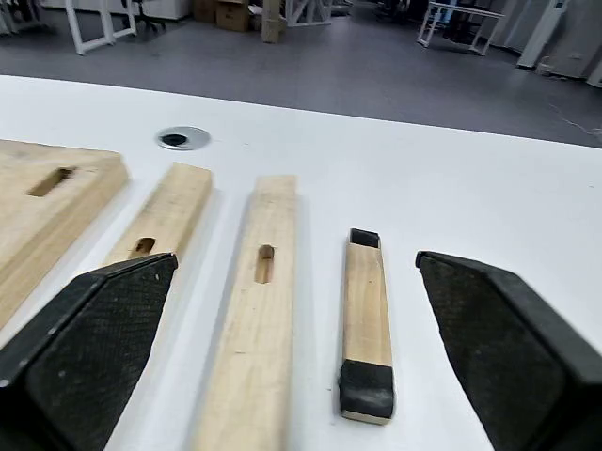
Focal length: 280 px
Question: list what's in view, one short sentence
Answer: Several pieces of light wood on a white table, two black gripper fingers, and some furniture and boxes in the background.

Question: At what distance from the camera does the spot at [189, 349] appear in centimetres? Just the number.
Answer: 15.6

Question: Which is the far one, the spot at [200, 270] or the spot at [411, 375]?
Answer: spot at [200, 270]

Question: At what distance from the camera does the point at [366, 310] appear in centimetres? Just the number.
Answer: 17.1

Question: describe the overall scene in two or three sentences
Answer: Pale wooden pieces, some with slots cut in them, are laid out on a white table with a round metal-rimmed hole near its far edge. Two dark textured gripper fingers reach in from the left and right, with a smaller wooden bar with black ends lying between them. Behind the table is a grey floor with white-framed furniture and cardboard boxes.

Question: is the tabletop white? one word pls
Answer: Yes

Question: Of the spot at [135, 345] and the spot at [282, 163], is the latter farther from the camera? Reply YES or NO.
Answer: YES

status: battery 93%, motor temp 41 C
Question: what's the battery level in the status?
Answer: 93%

